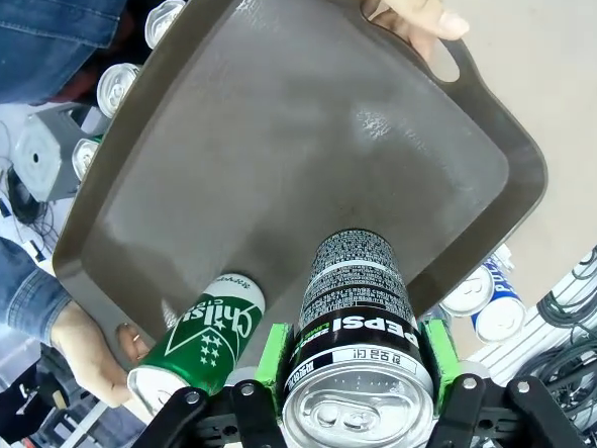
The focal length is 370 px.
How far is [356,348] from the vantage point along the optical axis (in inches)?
4.15

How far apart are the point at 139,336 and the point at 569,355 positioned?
729 mm

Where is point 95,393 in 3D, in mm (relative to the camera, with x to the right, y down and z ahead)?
(-197, 163, 290)

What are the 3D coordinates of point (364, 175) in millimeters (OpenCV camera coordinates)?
(50, -37, 273)

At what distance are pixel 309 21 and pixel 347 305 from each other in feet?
0.710

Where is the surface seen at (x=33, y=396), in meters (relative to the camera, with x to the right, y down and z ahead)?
(-1.459, 0.941, 1.477)

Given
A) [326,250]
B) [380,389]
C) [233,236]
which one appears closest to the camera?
[380,389]

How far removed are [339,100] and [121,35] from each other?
445 mm

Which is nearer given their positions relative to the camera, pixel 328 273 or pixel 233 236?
pixel 328 273

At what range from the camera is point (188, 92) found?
0.281m

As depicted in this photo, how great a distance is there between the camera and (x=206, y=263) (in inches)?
12.73

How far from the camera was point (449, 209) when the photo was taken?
26.6 centimetres

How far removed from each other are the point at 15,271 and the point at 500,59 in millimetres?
577

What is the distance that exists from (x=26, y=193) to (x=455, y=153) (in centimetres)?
216.9

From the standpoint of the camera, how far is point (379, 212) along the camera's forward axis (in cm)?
27.8

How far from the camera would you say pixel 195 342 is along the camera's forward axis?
0.217m

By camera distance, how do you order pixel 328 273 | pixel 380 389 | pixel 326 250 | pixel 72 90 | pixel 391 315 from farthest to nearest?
pixel 72 90
pixel 326 250
pixel 328 273
pixel 391 315
pixel 380 389

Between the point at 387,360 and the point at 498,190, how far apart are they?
0.689ft

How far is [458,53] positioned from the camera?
20.5cm

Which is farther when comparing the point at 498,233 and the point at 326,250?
the point at 498,233

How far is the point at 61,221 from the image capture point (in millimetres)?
1668

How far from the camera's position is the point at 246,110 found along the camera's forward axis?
0.277 m

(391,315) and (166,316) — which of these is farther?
(166,316)
